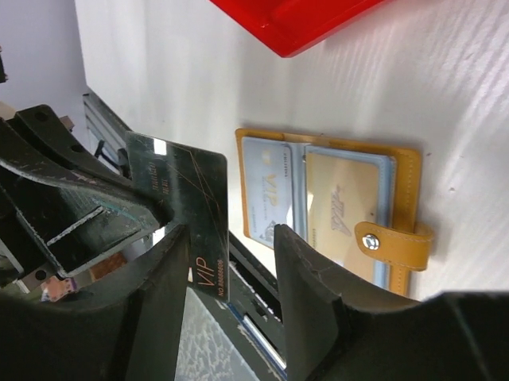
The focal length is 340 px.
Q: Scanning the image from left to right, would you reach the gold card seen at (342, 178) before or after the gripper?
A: After
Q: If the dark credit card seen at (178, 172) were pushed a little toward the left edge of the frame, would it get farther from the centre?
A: Yes
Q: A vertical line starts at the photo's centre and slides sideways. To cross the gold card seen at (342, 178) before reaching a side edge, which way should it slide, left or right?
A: Right
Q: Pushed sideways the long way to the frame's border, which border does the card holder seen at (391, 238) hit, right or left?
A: Left
